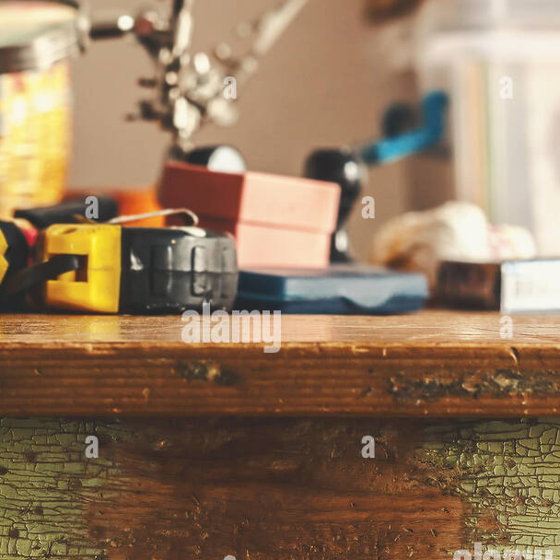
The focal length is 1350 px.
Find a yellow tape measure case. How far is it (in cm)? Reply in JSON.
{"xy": [140, 269], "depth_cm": 50.6}
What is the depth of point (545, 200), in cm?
77.8
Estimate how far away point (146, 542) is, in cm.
44.7
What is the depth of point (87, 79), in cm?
90.0
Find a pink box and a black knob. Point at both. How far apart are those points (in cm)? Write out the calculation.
Pink box: pixel (260, 213), depth ≈ 59.8 cm
Black knob: pixel (347, 190), depth ≈ 69.3 cm
Gap across the image ≈ 5.2 cm
Depth gap = 69.3 − 59.8 = 9.5 cm
Total distance = √(gap across the image² + depth gap²) = √(5.2² + 9.5²) = 10.8 cm
